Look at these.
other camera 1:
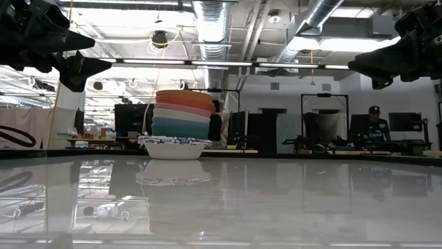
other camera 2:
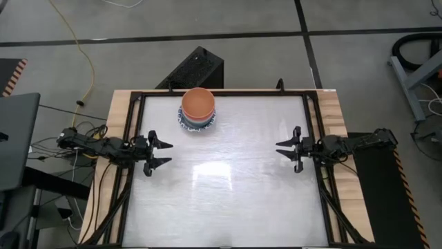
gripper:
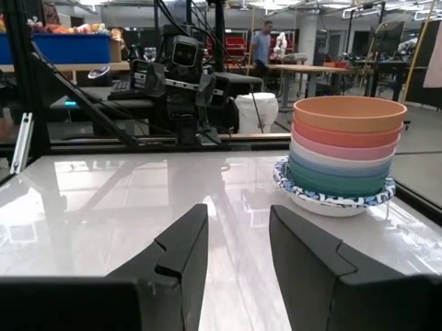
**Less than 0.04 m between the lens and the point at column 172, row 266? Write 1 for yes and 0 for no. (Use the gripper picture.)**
0

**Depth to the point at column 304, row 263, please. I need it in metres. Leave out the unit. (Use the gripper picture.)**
0.073

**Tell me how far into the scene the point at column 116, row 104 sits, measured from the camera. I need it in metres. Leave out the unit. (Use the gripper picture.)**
0.991

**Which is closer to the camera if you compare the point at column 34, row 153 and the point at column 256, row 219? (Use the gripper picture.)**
point at column 256, row 219

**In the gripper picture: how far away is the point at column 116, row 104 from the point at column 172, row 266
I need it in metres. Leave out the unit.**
1.017

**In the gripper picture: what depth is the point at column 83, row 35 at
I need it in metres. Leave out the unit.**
2.020

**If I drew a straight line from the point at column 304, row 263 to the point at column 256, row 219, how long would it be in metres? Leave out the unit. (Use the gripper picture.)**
0.380

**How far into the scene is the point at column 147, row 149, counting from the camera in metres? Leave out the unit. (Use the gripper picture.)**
0.684

